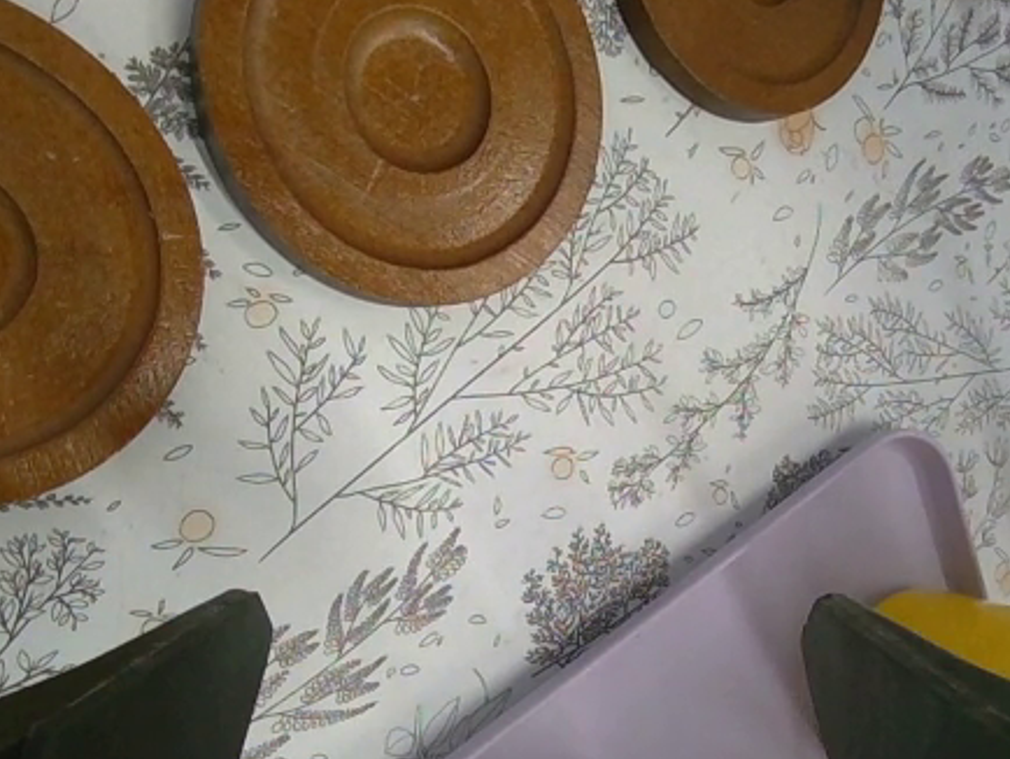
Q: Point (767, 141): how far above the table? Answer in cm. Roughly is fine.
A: Its height is 0 cm.
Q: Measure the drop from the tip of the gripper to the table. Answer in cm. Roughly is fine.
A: The drop is 11 cm.
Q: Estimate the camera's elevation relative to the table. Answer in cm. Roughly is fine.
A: It's 24 cm up.
